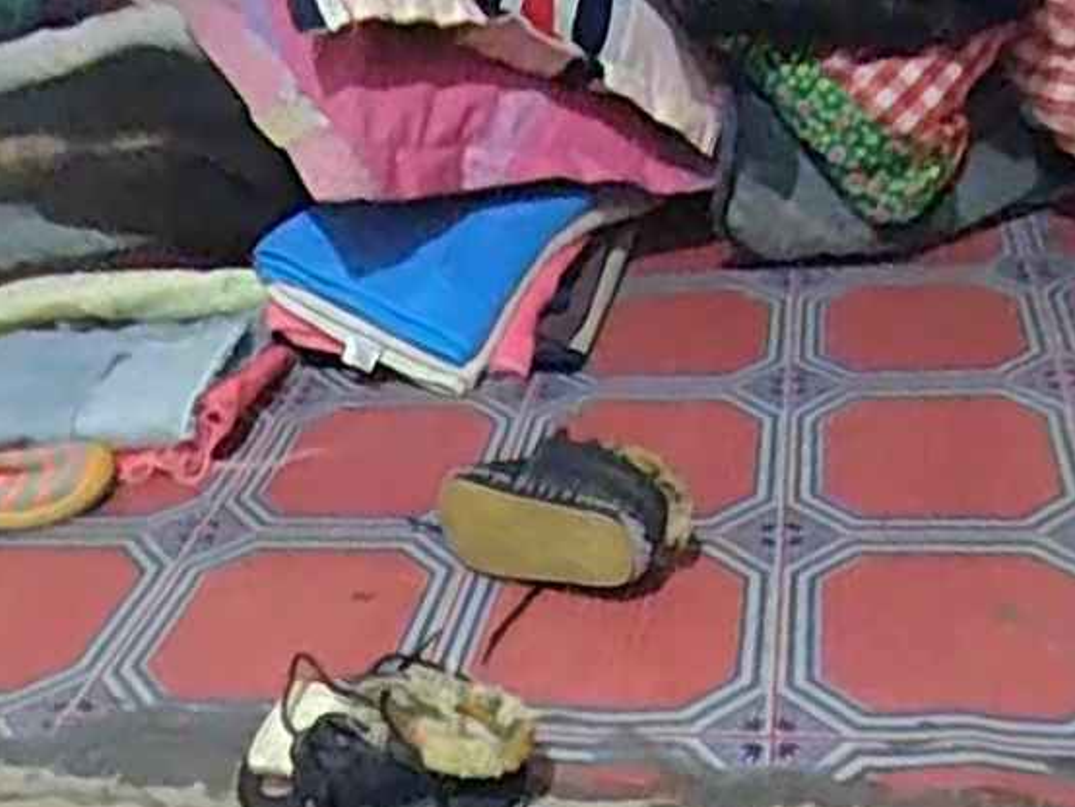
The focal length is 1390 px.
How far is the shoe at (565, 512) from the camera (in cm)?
70.3
